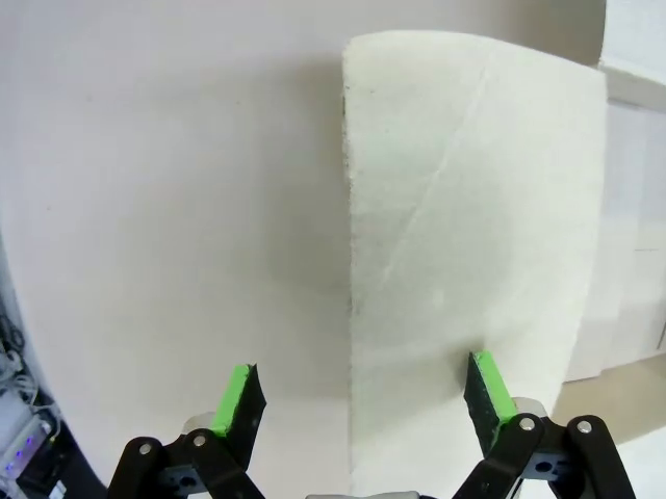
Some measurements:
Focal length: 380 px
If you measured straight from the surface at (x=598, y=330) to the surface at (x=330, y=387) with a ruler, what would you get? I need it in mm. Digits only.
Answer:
242
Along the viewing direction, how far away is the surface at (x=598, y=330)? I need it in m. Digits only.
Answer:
0.272
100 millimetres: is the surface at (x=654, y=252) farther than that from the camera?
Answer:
Yep
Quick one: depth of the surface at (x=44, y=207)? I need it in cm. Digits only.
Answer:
24.6
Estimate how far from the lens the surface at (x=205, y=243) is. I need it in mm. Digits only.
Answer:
256
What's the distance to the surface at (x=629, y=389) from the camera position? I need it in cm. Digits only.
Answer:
25.8
